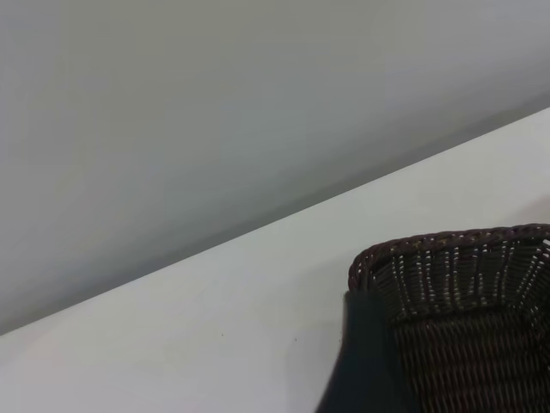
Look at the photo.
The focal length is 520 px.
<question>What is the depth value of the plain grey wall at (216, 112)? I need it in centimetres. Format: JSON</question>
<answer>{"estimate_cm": 57}</answer>
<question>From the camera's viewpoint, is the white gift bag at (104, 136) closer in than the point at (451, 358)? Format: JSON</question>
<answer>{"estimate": null}</answer>
